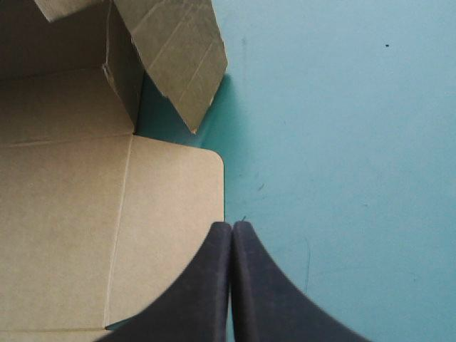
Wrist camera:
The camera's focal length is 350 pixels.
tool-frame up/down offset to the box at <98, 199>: 86 millimetres down
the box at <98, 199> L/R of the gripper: left
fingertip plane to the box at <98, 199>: 197 millimetres
